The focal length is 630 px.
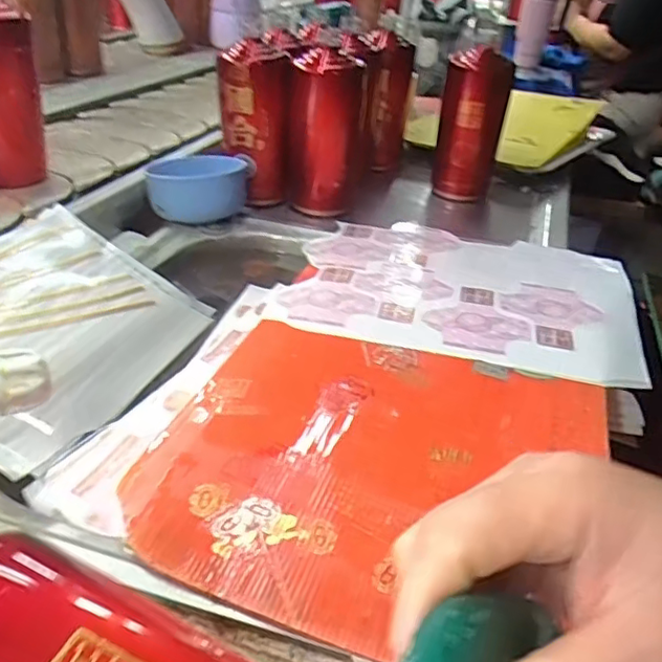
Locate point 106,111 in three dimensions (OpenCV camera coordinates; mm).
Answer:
(-298, -291, 835)

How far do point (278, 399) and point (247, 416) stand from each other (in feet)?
0.090

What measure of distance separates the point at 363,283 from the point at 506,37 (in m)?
1.184

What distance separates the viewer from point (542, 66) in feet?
5.070

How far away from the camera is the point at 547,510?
17.0cm

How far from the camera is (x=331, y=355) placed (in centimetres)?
48.2

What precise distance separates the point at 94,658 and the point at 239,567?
0.555 ft

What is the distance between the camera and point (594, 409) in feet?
1.467

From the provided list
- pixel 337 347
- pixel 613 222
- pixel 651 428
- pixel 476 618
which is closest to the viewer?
pixel 476 618

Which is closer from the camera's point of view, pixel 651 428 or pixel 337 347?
pixel 337 347

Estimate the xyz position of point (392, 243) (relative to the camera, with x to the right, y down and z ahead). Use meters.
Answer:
(0.064, -0.091, 0.656)

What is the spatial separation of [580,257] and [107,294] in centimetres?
46.7

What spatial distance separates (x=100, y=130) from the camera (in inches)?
30.99

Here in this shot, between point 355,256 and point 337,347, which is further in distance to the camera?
point 355,256

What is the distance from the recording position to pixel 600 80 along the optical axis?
201.7 cm

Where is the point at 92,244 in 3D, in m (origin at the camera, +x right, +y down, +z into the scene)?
(-0.212, -0.077, 0.562)

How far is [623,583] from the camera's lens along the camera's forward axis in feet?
0.557

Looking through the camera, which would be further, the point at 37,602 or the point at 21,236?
the point at 21,236

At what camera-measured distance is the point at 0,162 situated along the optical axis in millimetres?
623

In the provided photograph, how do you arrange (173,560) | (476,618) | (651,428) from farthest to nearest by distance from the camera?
(651,428)
(173,560)
(476,618)

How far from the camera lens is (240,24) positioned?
108.4 cm

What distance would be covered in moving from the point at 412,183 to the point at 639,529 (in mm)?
773

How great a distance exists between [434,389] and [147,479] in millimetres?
207
